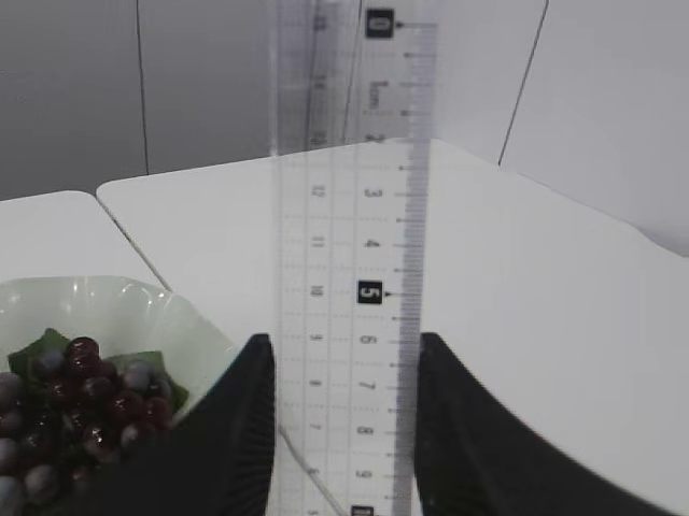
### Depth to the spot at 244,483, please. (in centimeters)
8.0cm.

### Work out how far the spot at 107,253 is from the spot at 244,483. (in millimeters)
507mm.

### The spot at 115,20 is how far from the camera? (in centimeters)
96.8cm.

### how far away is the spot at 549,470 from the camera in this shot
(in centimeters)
6.8cm.

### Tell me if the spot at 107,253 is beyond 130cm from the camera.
No.

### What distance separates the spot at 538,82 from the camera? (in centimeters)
83.0cm.

